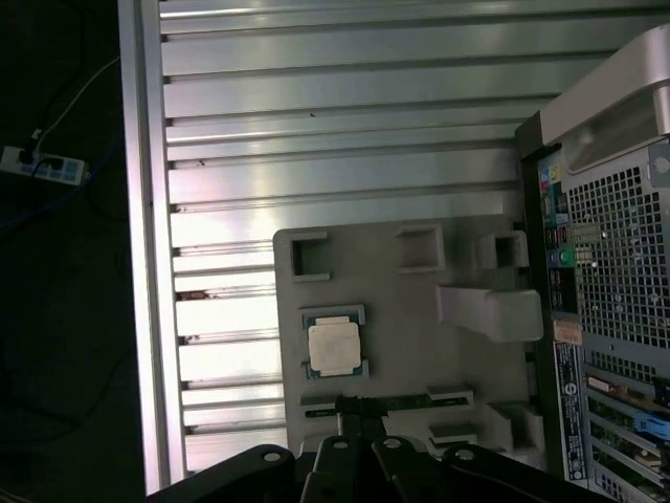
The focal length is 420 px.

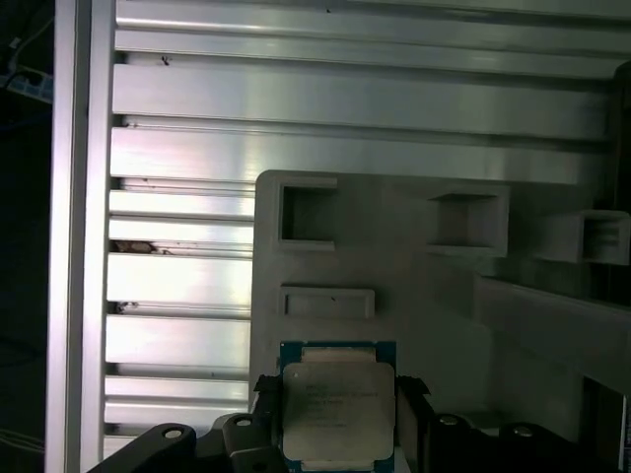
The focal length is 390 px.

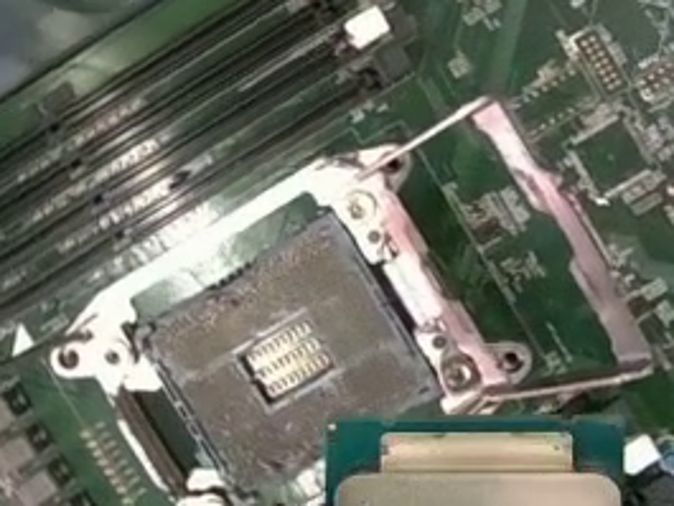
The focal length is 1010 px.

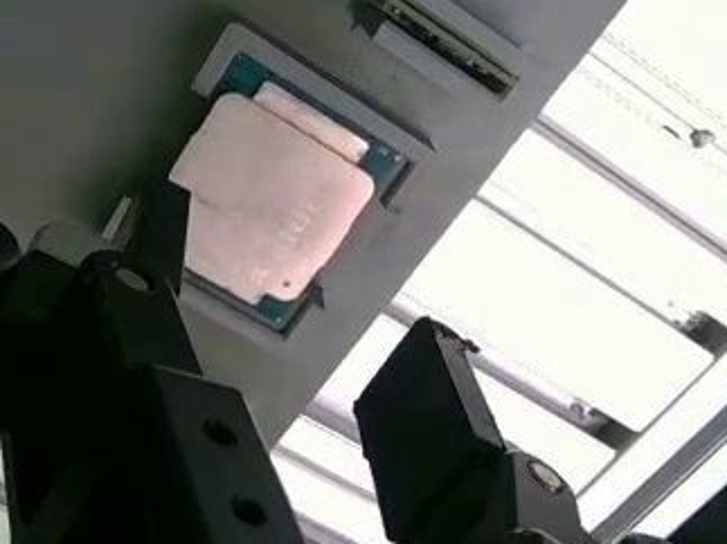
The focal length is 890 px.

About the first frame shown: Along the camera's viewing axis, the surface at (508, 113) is 38.3 cm out.
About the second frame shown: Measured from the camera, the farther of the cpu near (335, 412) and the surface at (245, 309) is the surface at (245, 309).
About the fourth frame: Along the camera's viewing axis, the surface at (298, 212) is 21.2 cm out.
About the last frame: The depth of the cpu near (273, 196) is 21.0 cm.
